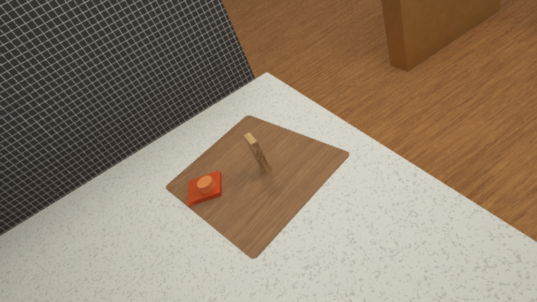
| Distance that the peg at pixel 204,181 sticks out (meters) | 0.02 |
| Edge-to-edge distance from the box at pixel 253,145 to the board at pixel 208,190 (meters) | 0.08 |
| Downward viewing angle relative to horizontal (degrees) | 39 |
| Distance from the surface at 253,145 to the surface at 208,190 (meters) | 0.14 |
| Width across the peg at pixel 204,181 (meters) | 0.03 |
